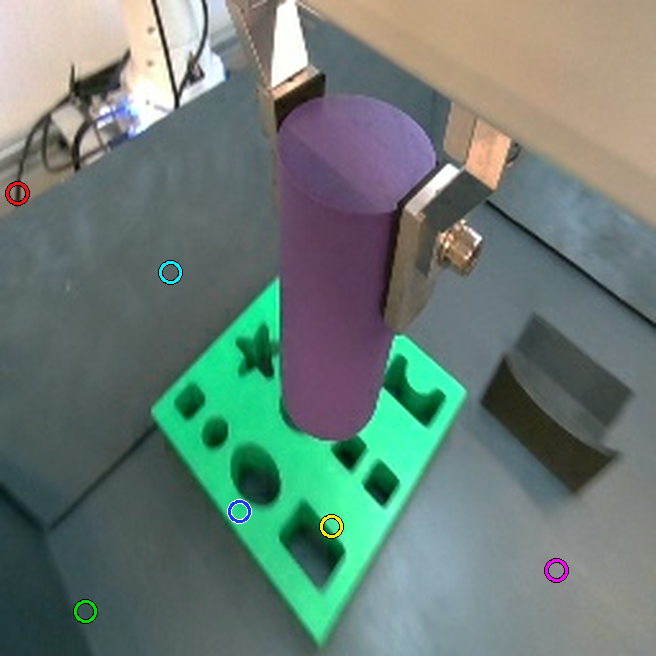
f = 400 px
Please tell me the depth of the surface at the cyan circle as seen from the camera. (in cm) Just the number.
45.4
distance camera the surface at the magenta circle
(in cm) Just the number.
39.2
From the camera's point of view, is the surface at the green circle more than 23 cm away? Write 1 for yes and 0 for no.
1
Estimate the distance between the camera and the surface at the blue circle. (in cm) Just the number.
36.5
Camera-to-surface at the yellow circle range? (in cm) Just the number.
36.0
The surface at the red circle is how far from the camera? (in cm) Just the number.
63.1
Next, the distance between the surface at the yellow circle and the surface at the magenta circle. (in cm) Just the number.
23.0
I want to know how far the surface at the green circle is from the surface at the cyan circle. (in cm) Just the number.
26.5
